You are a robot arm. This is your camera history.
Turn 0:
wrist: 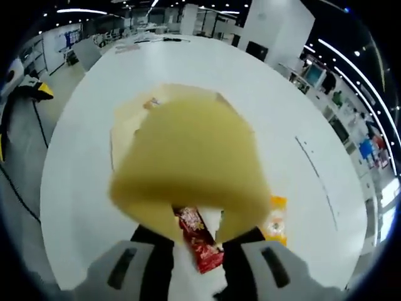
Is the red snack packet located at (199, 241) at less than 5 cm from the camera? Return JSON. {"value": false}
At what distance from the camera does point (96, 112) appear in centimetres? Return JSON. {"value_cm": 19.9}
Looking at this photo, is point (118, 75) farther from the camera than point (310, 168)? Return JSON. {"value": true}
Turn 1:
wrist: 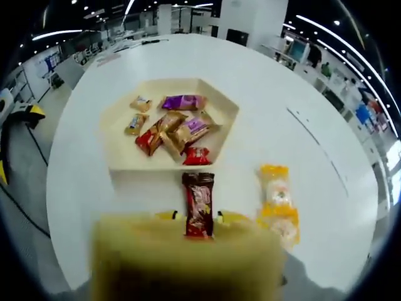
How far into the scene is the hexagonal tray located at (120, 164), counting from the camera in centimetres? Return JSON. {"value_cm": 15.2}
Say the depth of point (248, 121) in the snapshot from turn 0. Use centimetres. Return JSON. {"value_cm": 25.7}
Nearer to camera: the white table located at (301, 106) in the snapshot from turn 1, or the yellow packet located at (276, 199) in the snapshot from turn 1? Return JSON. {"value": "yellow packet"}
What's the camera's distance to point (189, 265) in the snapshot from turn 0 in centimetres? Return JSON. {"value_cm": 10.7}
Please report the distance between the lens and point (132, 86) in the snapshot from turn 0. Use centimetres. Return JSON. {"value_cm": 26.1}
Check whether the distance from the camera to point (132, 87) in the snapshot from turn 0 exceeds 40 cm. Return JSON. {"value": false}
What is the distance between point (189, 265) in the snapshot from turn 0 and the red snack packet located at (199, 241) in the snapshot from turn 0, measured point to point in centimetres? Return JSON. {"value_cm": 3.3}
